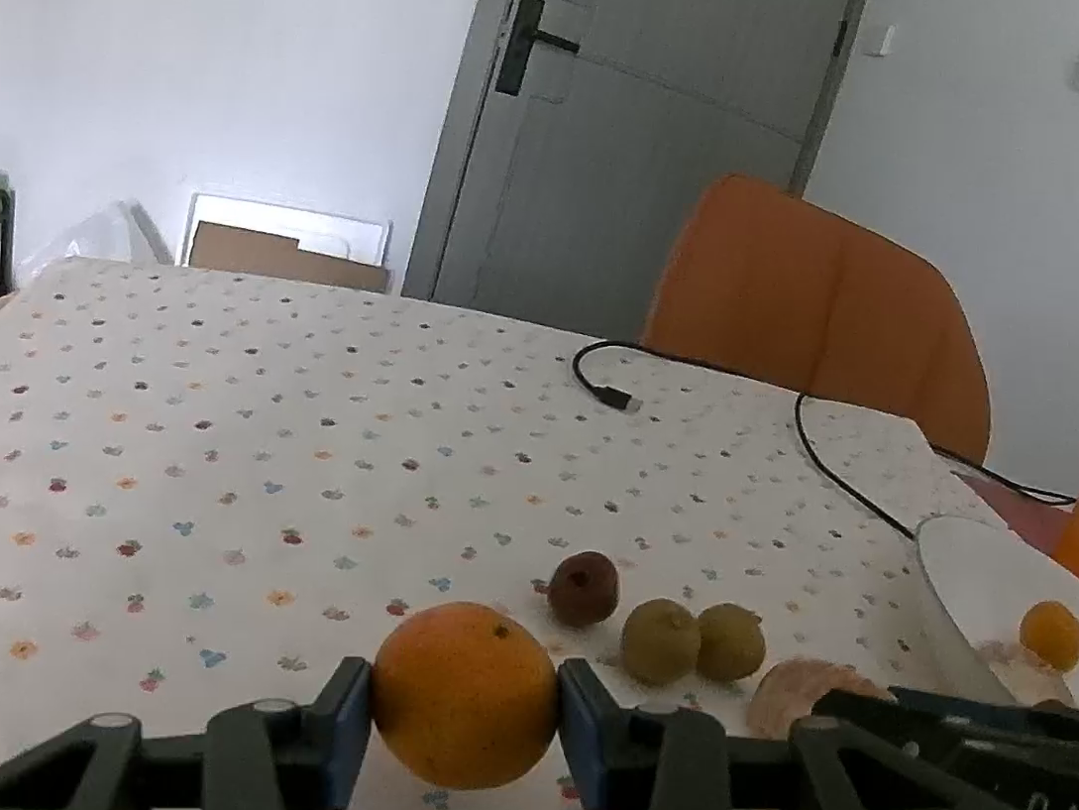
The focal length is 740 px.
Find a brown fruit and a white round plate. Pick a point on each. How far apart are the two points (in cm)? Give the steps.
Brown fruit: at (463, 686), depth ≈ 13.8 cm
White round plate: at (985, 574), depth ≈ 32.7 cm
Difference across the image ≈ 27.6 cm
Depth difference = 32.7 - 13.8 = 18.9 cm
Total distance = √(difference across the image² + depth difference²) = √(27.6² + 18.9²) = 33.5 cm
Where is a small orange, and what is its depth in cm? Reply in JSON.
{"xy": [1051, 633], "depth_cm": 27.7}
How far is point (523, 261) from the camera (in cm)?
165.1
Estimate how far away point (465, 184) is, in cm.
154.3
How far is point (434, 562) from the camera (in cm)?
26.0
